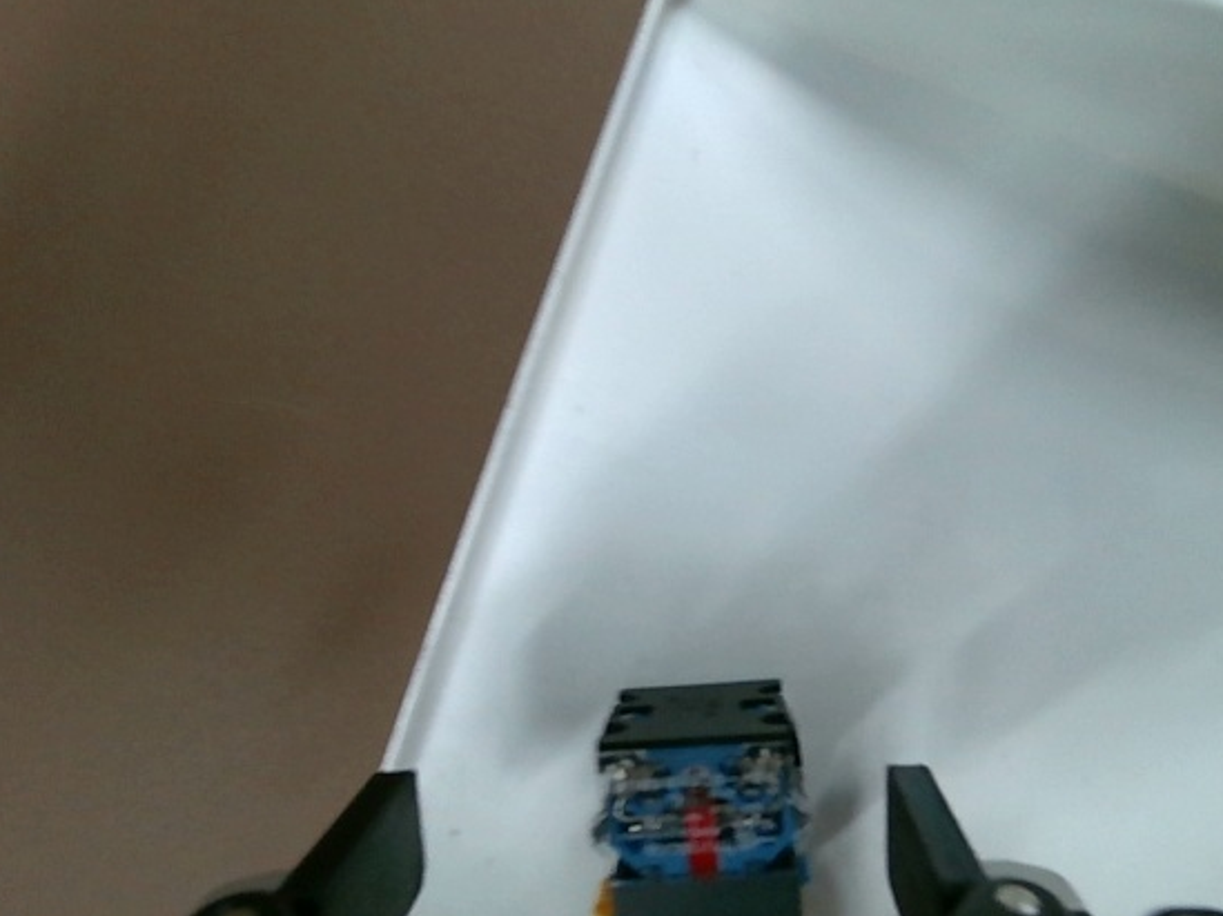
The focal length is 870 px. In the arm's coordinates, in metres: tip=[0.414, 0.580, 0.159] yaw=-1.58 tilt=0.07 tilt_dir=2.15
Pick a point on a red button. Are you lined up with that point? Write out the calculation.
Red button: pixel (700, 819)
Spot straight below the gripper: (661, 760)
Offset right in the image ~ 0.008 m
Offset up in the image ~ -0.008 m
Image right, in the arm's axes = (cos(yaw), sin(yaw)) = (cos(-1.58), sin(-1.58)) = (-0.009, -1.000)
Image up, in the arm's axes = (-sin(yaw), cos(yaw)) = (1.000, -0.009)
Move = offset right * image right + offset up * image up = 0.008 * (-0.009, -1.000) + (-0.008) * (1.000, -0.009) = (-0.008, -0.008) m
Target = tip + move = (0.414, 0.580) + (-0.008, -0.008) = (0.406, 0.572) m
Length of the move = sqrt((-0.008)**2 + (-0.008)**2) = 0.011 m
Lined up (within 0.02 m)? 0.011 < 0.02, so yes
